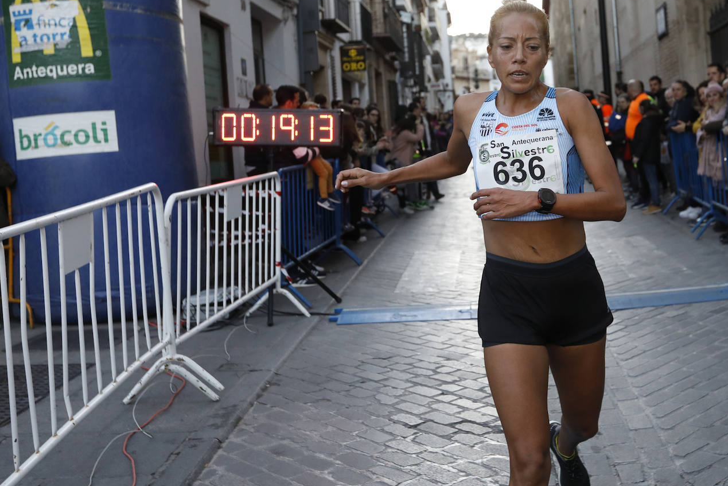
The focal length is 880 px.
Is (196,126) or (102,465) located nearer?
(102,465)

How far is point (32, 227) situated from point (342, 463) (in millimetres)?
1830

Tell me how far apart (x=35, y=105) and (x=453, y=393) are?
15.5ft

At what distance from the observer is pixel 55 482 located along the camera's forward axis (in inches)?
165

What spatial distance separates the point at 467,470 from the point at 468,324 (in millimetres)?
3173

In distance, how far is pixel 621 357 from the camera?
589 cm

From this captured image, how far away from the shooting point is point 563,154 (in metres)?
2.97

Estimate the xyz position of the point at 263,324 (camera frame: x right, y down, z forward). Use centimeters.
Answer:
(-87, 71, 762)

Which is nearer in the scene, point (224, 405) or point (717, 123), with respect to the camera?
point (224, 405)

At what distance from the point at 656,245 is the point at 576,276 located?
8.10 m

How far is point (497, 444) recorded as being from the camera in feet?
14.7

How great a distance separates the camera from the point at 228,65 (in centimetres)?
1383

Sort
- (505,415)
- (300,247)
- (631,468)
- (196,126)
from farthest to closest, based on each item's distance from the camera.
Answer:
1. (196,126)
2. (300,247)
3. (631,468)
4. (505,415)

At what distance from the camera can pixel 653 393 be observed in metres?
5.07

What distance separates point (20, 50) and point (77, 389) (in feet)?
11.9

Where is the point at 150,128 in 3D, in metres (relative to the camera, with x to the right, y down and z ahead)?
(-1.96, -1.04, 8.02)

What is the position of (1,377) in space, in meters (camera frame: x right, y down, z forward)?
(-2.52, 0.93, 6.09)

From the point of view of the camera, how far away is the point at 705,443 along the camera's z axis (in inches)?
167

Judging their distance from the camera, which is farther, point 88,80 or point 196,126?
point 196,126

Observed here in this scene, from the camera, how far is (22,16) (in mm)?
7670

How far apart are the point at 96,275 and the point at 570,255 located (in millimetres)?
5164

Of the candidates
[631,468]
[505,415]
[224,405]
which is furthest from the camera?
[224,405]

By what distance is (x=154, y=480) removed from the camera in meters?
4.16
